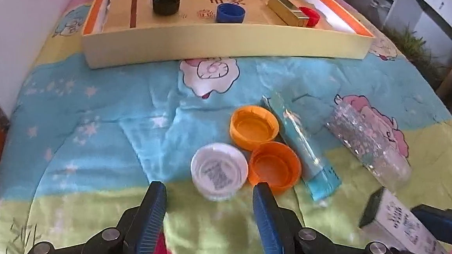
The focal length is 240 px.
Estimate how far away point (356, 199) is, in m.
0.134
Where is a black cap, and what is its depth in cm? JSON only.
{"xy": [166, 4], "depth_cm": 22.9}
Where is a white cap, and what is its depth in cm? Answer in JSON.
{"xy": [219, 170], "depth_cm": 13.0}
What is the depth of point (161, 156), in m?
0.140
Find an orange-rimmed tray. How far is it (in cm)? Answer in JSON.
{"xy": [224, 45], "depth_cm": 19.5}
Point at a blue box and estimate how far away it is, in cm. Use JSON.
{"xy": [306, 151], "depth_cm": 14.2}
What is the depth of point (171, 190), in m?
0.128
